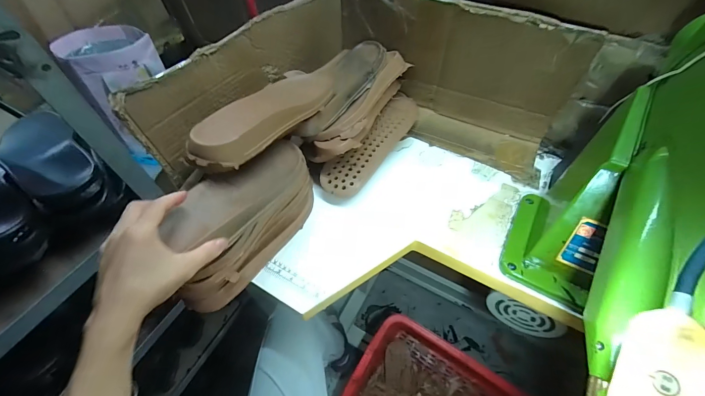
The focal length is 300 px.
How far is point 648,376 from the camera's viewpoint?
16.2cm

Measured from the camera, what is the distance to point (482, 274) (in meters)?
0.502

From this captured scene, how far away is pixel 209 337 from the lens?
2.442 ft

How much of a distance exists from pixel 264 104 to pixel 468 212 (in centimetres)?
41.0

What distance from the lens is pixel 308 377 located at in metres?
0.531

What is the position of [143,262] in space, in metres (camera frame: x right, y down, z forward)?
(-0.200, 0.061, 0.287)

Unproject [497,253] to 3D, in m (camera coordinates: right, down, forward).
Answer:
(0.247, 0.095, 0.509)

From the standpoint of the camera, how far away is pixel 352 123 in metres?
0.554

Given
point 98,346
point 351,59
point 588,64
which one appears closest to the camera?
point 98,346

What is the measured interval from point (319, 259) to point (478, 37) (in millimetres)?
544

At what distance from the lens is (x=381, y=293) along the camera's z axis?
112.2cm

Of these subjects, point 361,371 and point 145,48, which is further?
point 361,371

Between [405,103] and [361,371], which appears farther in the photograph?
[361,371]

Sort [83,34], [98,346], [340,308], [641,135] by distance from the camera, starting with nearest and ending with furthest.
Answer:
[98,346] → [641,135] → [83,34] → [340,308]

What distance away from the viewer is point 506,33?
1.785 ft

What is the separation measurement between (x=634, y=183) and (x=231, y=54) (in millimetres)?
601

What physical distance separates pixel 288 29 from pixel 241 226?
40.9 centimetres

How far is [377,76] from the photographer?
58.9 centimetres

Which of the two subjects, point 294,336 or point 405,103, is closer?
point 294,336

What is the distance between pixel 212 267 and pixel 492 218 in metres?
0.473

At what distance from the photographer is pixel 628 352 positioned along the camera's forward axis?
17.5 cm

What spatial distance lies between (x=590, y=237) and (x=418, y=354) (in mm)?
725

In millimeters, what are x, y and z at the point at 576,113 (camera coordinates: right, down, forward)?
(439, -166, 587)
